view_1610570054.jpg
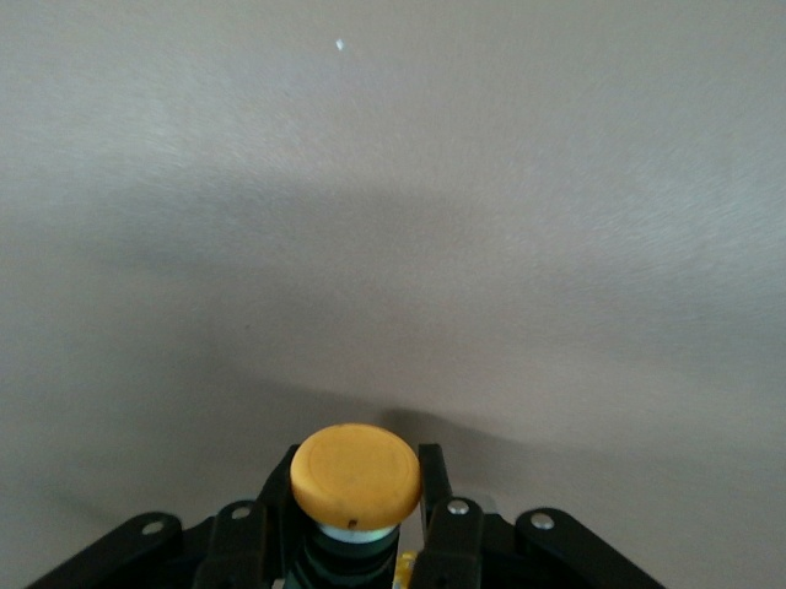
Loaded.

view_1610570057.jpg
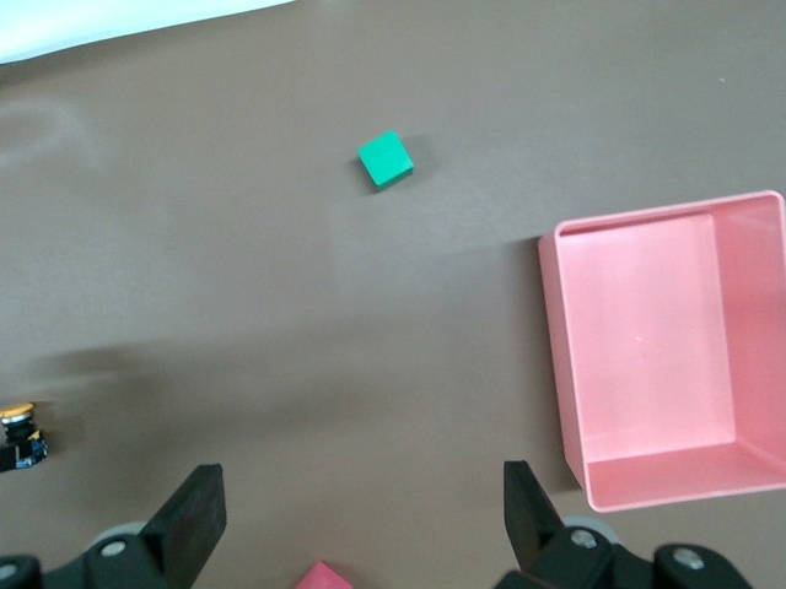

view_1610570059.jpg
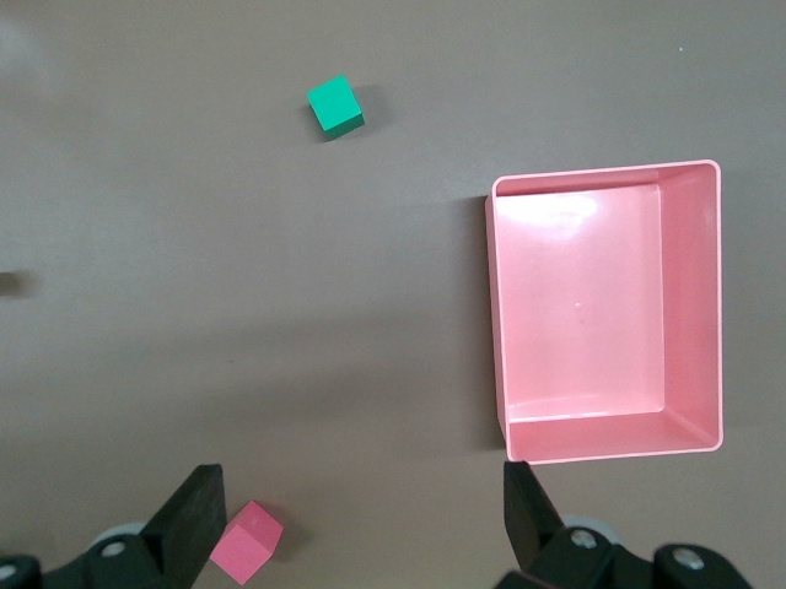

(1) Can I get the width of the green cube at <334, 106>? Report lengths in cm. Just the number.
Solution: 5.1
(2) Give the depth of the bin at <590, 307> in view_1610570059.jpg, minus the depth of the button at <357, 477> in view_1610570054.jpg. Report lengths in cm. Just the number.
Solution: 48.5
